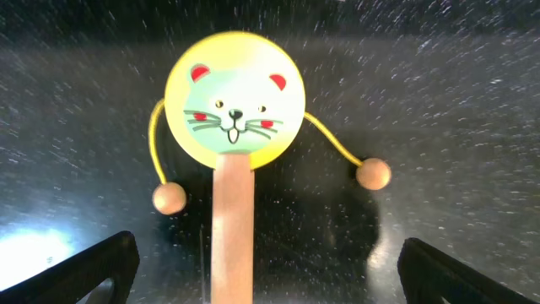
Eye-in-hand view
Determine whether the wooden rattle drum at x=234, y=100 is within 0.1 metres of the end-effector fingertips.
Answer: Yep.
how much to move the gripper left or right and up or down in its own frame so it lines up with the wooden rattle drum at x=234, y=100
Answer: Left 0.011 metres, then up 0.048 metres.
